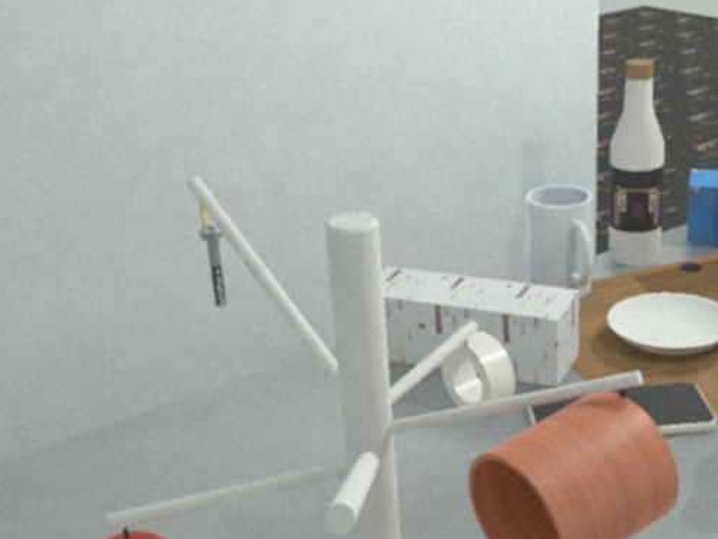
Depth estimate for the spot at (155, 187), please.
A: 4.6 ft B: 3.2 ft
A
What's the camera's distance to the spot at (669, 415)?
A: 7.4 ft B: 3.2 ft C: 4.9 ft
B
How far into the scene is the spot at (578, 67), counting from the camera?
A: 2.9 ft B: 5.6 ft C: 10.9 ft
B
